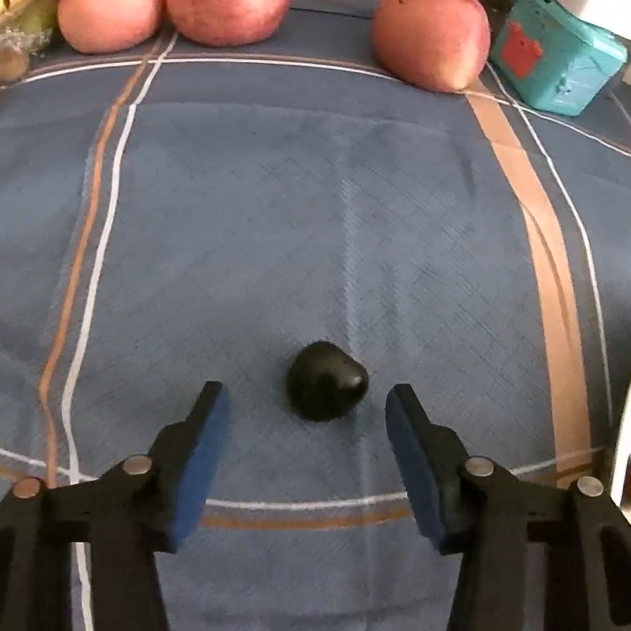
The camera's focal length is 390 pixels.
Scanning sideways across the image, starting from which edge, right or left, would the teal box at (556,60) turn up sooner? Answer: right
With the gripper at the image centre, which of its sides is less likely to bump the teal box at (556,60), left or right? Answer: left
